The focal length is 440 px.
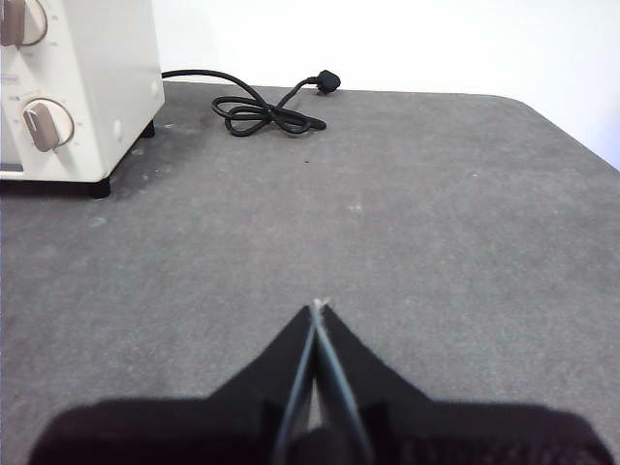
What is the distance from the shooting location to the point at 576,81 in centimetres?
72.8

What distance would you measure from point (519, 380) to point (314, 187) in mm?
259

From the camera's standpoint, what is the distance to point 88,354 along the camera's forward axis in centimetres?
25.6

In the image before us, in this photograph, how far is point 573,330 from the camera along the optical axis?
30.0 centimetres

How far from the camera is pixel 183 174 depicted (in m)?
0.448

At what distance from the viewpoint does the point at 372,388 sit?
0.082 metres

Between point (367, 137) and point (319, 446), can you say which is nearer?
point (319, 446)

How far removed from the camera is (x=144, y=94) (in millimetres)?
455

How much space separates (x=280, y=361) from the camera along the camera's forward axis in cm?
9.2

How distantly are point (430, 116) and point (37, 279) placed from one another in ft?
1.801

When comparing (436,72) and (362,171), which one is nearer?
(362,171)

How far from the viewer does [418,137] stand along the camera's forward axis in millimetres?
585

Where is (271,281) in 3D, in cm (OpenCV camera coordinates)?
(-3.4, 3.7, 32.1)

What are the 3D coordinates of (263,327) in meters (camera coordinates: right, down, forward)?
(-0.035, 0.063, 0.283)

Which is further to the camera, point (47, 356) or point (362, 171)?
point (362, 171)

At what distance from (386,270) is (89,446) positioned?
0.982ft

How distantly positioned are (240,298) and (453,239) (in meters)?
0.194
